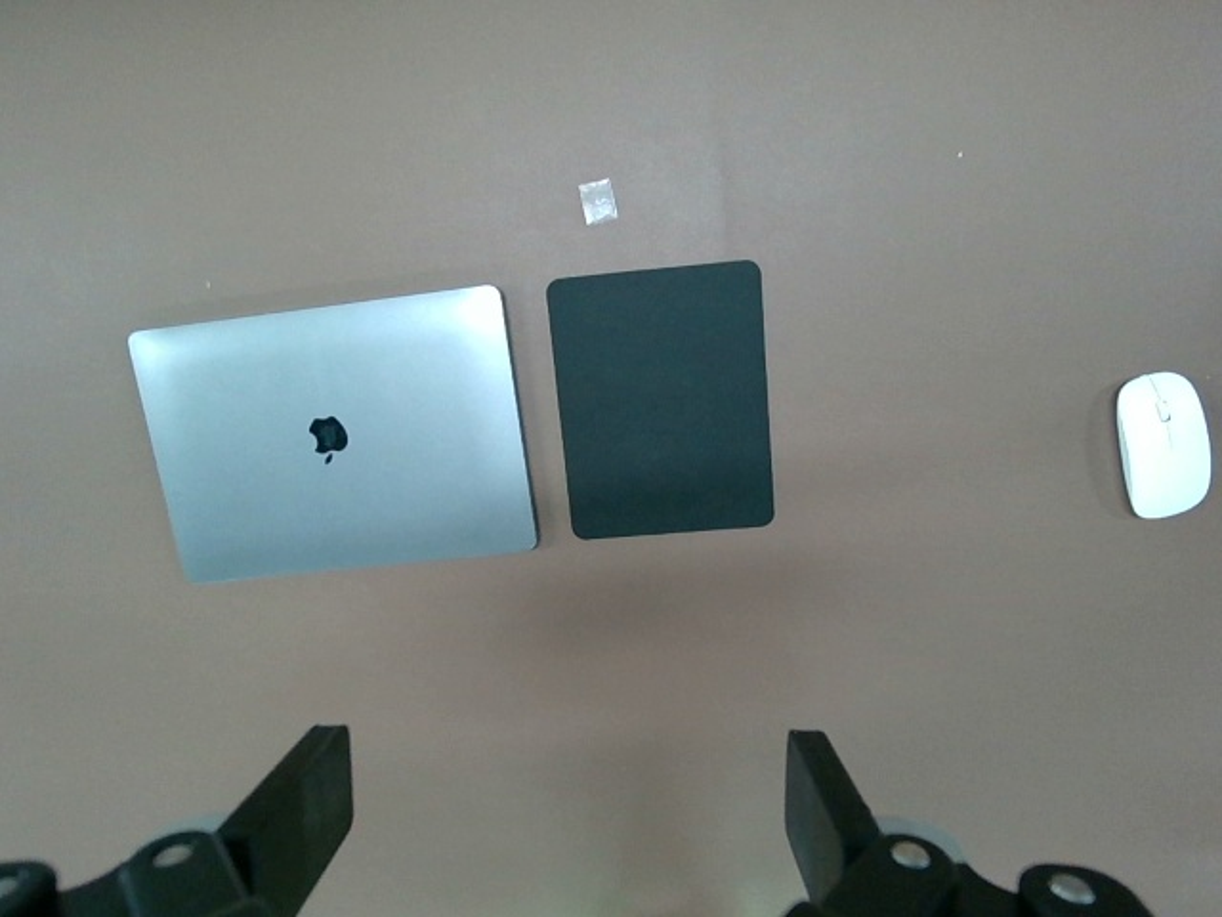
The true width of the laptop @ (x=333, y=438) is 8.2 inches.
The real-world length of the laptop @ (x=333, y=438) comes to approximately 12.0 inches.
